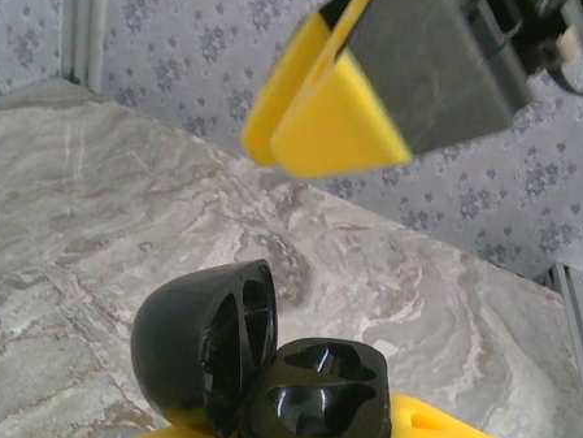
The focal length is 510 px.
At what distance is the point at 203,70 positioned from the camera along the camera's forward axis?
0.73 m

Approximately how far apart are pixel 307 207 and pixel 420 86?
0.49 m

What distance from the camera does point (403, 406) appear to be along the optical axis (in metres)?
0.09

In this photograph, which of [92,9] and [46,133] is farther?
[92,9]

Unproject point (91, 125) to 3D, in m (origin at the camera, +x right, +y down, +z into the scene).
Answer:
(-0.245, -0.114, 0.628)

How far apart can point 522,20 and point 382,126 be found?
5.7 cm

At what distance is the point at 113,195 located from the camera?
522mm

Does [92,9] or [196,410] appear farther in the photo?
[92,9]

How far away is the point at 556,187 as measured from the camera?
651mm

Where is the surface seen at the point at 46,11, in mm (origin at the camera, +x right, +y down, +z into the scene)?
(-322, -272, 677)

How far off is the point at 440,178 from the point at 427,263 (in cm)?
15.2

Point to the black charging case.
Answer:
[316, 415]

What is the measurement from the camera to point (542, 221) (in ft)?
2.21

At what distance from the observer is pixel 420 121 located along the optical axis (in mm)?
127

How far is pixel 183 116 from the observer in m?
0.77

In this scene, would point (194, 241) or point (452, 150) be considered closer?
point (194, 241)

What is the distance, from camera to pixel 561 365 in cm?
50.7

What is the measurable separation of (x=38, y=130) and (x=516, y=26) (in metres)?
0.56
